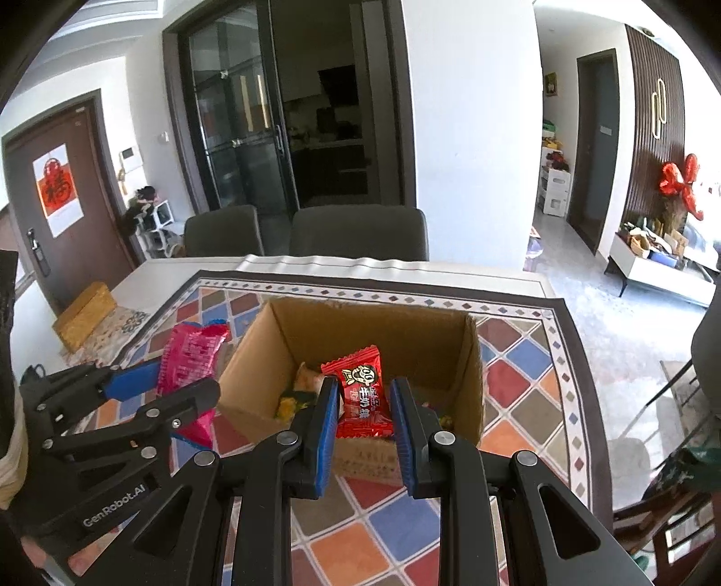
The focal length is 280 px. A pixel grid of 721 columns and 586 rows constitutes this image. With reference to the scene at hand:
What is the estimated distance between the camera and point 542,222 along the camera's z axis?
256.6 centimetres

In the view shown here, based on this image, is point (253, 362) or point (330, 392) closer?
point (330, 392)

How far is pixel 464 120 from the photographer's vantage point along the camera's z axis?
94.5 cm

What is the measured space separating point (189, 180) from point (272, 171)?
25.75 inches

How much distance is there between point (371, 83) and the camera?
3.543 ft

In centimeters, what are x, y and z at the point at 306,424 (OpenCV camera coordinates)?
(-1.9, 3.8, 8.6)

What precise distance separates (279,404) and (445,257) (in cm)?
128.0

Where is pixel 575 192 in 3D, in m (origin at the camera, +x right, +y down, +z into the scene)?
(2.455, -1.369, 2.314)

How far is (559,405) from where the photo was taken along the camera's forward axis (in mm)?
314

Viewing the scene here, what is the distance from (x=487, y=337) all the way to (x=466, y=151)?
99.8cm

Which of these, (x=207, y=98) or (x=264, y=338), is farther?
(x=207, y=98)

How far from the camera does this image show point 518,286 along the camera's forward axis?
0.537 metres

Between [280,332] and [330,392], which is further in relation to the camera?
[280,332]

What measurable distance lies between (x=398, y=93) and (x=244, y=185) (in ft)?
3.759

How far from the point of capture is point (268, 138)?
4.413ft

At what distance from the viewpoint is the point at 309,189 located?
3323 millimetres

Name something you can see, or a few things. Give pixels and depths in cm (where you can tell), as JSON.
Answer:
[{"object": "small red candy packet", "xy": [363, 390], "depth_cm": 11.5}, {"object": "cardboard box", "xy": [473, 356], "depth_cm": 24.4}, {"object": "yellow woven box", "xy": [86, 316]}]

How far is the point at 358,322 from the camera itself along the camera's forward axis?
306mm
